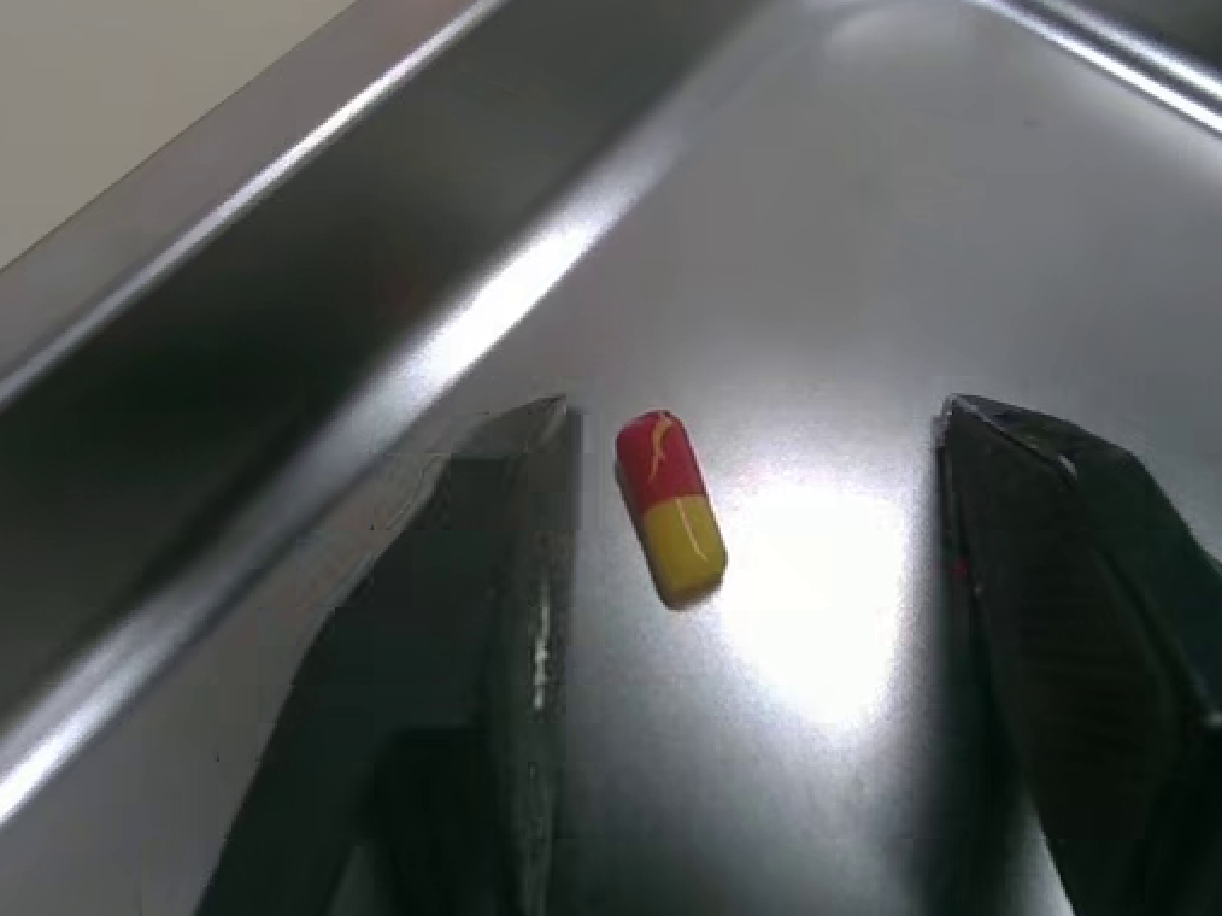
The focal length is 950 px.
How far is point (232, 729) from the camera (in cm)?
9.3
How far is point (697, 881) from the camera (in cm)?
8.4
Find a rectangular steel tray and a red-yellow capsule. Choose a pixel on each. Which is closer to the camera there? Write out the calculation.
Rectangular steel tray: at (866, 90), depth ≈ 13.0 cm
Red-yellow capsule: at (668, 500), depth ≈ 9.4 cm
Compare the depths: 9.4 < 13.0
Closer: red-yellow capsule
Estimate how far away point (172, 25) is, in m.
0.142
